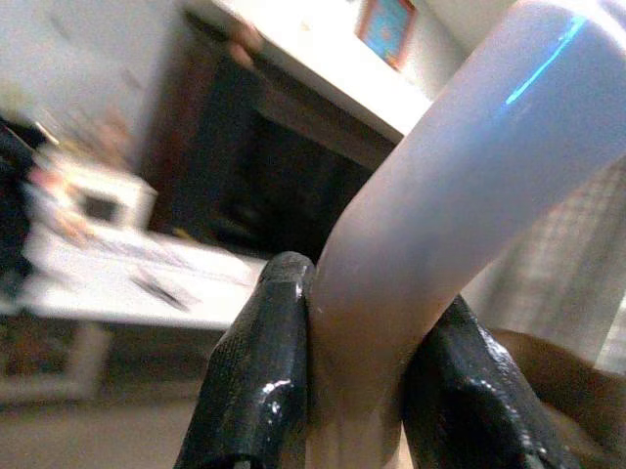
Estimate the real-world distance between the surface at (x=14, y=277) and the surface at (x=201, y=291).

38.1 cm

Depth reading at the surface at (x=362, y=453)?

7.2 cm

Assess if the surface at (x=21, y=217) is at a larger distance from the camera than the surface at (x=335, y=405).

yep

